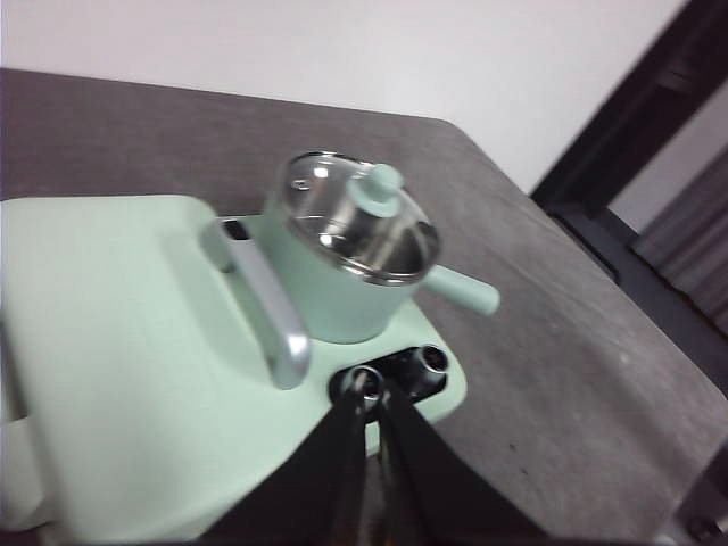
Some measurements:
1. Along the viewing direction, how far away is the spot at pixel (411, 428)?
around 10 centimetres
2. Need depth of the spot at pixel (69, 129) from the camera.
around 56 centimetres
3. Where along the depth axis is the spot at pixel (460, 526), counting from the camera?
around 7 centimetres
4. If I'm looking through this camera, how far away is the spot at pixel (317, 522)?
around 7 centimetres
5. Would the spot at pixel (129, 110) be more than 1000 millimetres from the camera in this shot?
no
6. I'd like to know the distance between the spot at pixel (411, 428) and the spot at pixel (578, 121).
around 160 centimetres
